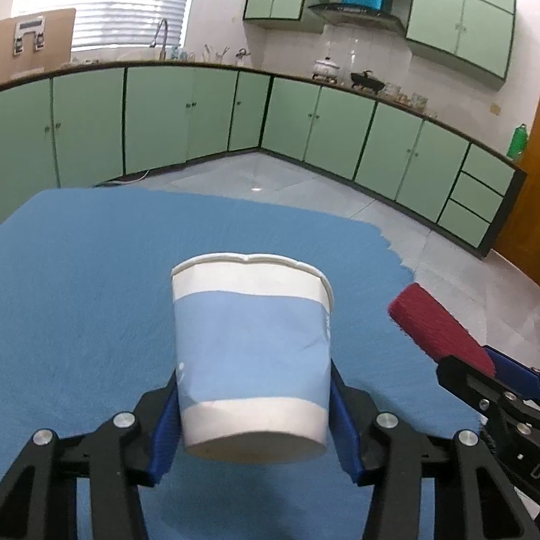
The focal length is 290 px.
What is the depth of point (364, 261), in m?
0.306
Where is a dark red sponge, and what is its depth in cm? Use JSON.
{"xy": [417, 312], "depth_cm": 13.4}
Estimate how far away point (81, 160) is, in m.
1.182
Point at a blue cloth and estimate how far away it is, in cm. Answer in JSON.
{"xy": [51, 329], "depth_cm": 18.1}
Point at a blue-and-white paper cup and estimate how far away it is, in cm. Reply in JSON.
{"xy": [253, 316], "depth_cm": 9.1}
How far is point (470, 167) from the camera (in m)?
1.373
